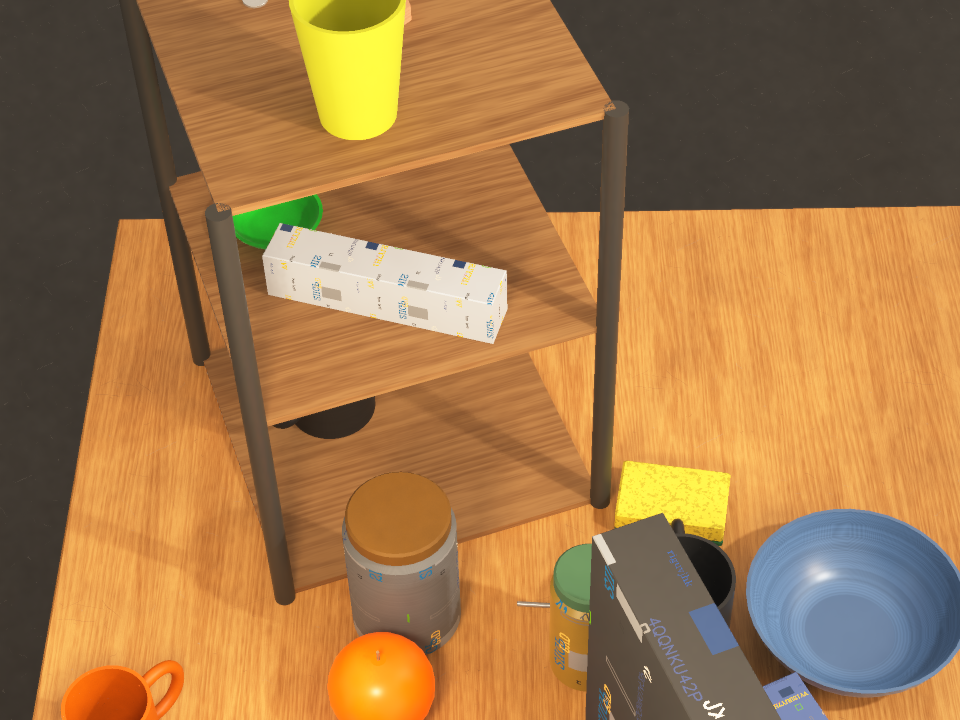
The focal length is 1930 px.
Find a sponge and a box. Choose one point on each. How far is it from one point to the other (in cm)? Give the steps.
Sponge: pixel (674, 497), depth ≈ 162.7 cm
Box: pixel (386, 282), depth ≈ 146.2 cm
Gap in the image plane ≈ 29.3 cm
Depth gap = 162.7 − 146.2 = 16.5 cm
Total distance = √(gap in the image plane² + depth gap²) = √(29.3² + 16.5²) = 33.6 cm
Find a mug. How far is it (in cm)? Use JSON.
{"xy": [121, 693], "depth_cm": 149.0}
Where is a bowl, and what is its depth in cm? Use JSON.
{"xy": [855, 602], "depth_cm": 158.1}
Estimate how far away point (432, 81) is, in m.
1.35
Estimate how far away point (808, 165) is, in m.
2.84
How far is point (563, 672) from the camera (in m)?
1.52
